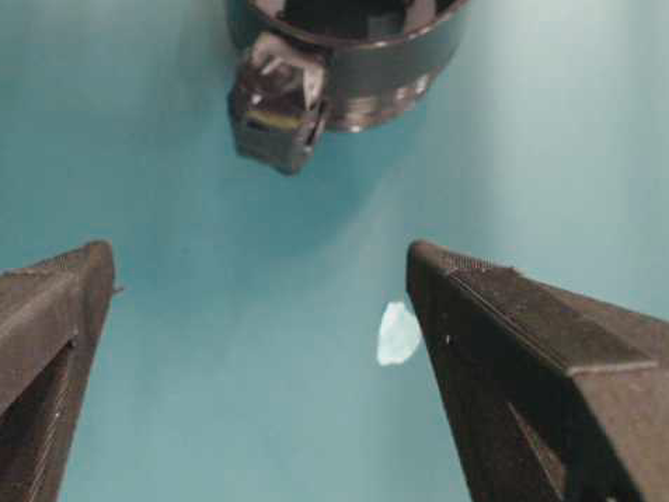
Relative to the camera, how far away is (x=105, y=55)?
28.3 cm

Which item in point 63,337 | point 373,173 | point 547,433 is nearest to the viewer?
point 547,433

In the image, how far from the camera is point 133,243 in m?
0.267

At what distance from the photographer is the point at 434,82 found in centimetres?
28.4

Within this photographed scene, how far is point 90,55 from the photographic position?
283 mm

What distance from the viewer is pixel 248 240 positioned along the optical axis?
269 mm

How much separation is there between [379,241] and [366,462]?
0.211 ft

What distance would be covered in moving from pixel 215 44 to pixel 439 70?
74 mm

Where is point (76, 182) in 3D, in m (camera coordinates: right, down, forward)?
(-0.080, -0.021, 0.272)

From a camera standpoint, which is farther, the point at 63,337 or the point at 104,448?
the point at 104,448

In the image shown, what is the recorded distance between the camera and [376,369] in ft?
0.854

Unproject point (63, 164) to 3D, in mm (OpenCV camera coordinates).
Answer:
(-84, -27, 273)

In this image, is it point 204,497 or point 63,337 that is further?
point 204,497

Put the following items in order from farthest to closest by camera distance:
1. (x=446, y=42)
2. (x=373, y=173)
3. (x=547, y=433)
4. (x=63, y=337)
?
(x=373, y=173) → (x=446, y=42) → (x=63, y=337) → (x=547, y=433)

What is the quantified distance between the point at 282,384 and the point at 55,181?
0.309 feet

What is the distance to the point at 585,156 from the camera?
27.8cm

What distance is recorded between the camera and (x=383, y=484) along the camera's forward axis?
0.251 metres

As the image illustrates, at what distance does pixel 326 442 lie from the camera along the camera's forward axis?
0.835 feet

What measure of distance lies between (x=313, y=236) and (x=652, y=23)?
13.1 cm

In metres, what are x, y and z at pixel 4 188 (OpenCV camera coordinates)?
(-0.102, -0.019, 0.270)

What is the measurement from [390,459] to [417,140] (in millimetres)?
96

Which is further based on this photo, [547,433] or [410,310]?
[410,310]

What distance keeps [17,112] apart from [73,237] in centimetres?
4.7
